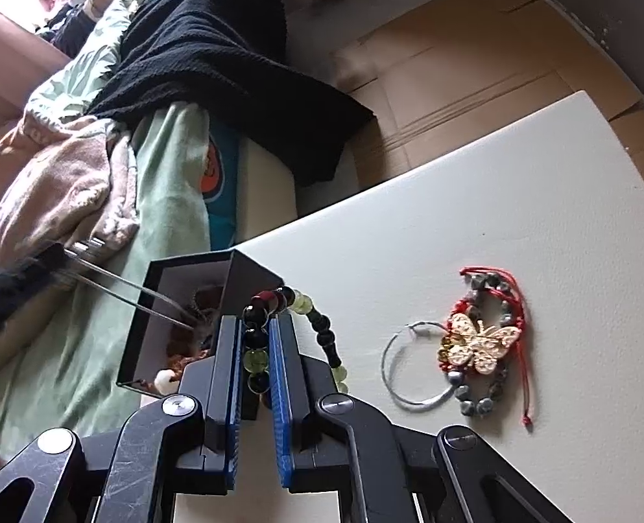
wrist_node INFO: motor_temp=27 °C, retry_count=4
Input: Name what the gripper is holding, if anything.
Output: A beaded bracelet
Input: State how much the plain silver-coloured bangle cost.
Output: Can't tell from the photo
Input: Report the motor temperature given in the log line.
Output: 27 °C
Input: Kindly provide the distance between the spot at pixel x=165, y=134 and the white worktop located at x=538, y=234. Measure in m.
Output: 0.533 m
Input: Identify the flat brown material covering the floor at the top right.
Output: It looks like flattened cardboard.
